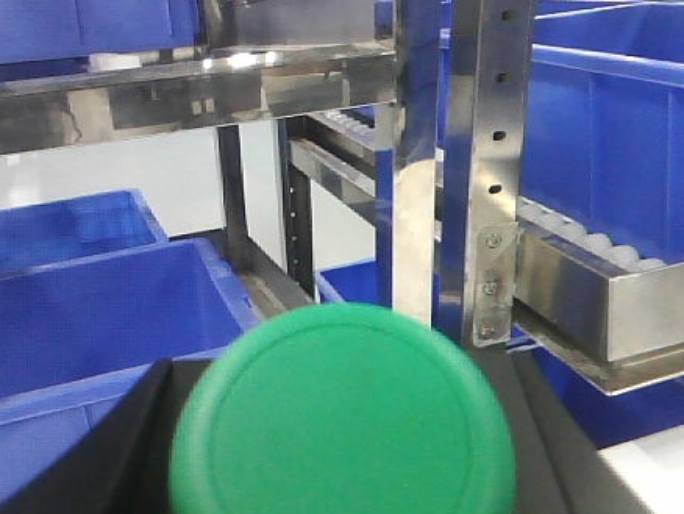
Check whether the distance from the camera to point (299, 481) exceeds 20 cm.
No
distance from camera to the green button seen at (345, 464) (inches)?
3
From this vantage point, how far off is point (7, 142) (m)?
0.47
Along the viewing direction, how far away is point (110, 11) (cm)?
84
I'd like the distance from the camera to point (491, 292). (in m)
0.71
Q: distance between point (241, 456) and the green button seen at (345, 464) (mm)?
11
